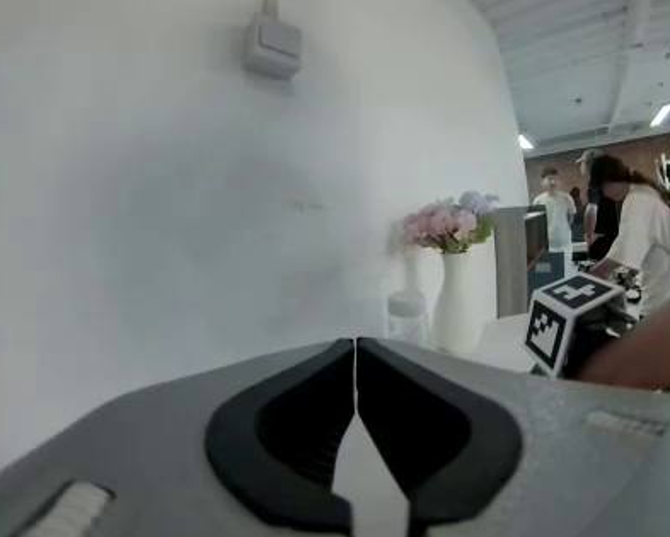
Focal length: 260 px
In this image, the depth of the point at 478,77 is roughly 96 centimetres.
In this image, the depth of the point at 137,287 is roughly 28 centimetres.
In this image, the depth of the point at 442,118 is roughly 70 centimetres.
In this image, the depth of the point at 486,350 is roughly 48 centimetres.
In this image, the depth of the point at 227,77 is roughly 31 centimetres.
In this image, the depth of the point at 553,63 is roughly 165 centimetres.
